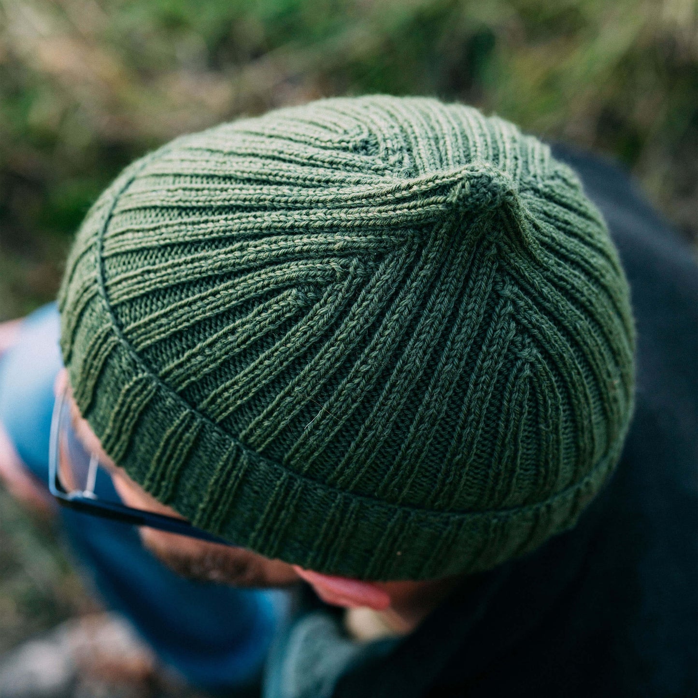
(1) For my lab report, what is the width of the ribbed knit hat?
Solution: Somewhere near 203 mm.
(2) What's the range from the camera to the ribbed knit hat?
Solution: I'd estimate 340 mm.
(3) Please estimate how far the dark eyeglass frame at (103, 504) lies from the ribbed knit hat at (357, 335).
Solution: That's roughly 156 mm.
(4) How far away from the viewer does the dark eyeglass frame sit?
Solution: Roughly 428 mm from the viewpoint.
